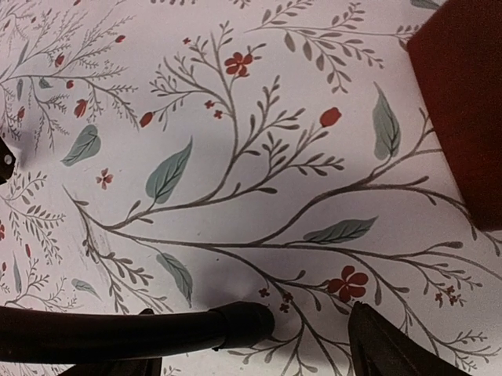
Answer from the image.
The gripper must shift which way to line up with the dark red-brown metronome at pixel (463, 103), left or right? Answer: Right.
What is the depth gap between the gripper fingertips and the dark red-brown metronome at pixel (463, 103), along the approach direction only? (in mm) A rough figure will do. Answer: About 16 mm.
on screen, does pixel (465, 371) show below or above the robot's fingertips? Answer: Below.
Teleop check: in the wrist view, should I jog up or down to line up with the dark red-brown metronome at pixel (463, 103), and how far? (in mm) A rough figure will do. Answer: Up by 84 mm.
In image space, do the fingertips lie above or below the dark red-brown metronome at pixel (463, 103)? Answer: Below.
